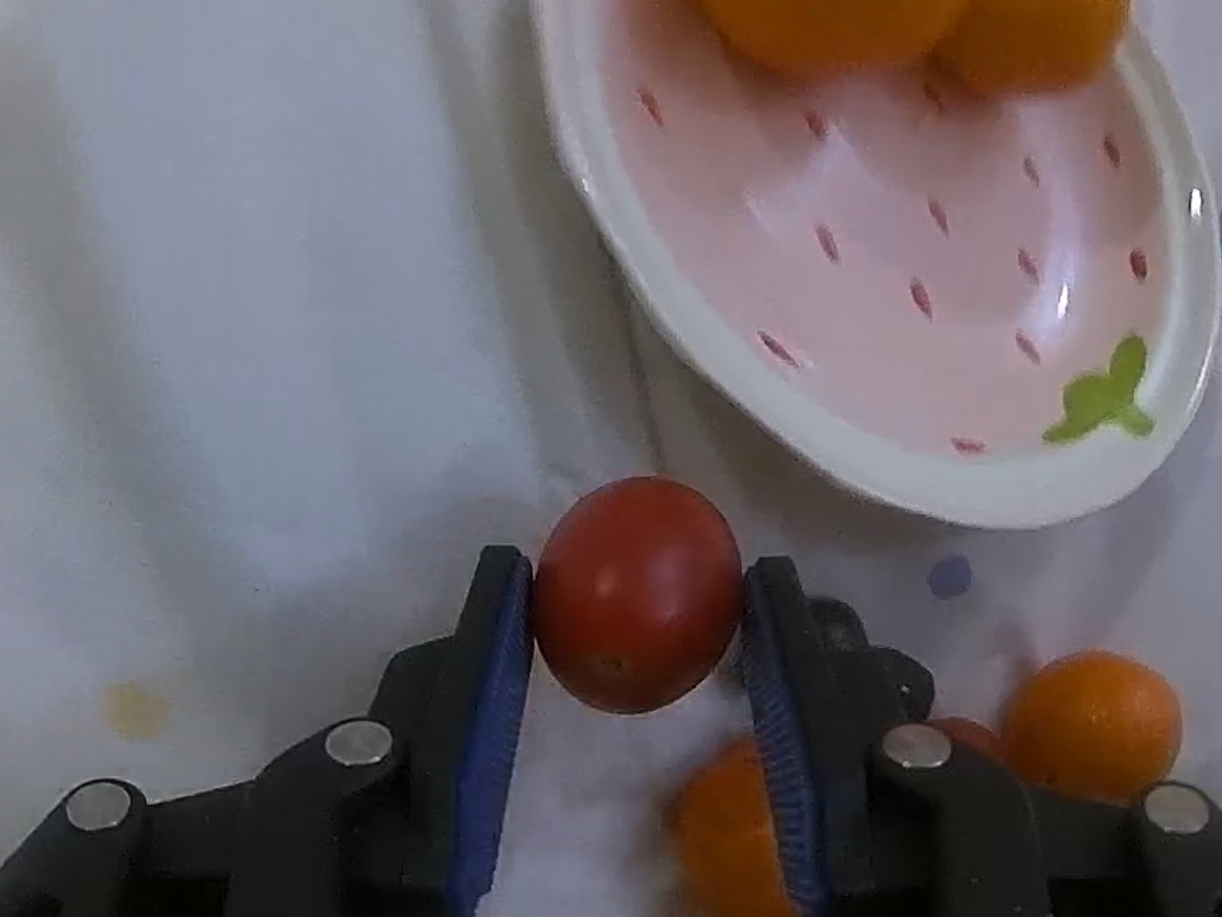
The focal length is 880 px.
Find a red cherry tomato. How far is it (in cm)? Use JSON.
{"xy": [640, 572], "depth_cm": 11.1}
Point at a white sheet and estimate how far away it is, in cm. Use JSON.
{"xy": [149, 283], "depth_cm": 12.6}
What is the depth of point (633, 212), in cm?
15.5
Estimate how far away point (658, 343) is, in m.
0.17
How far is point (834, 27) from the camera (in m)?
0.17
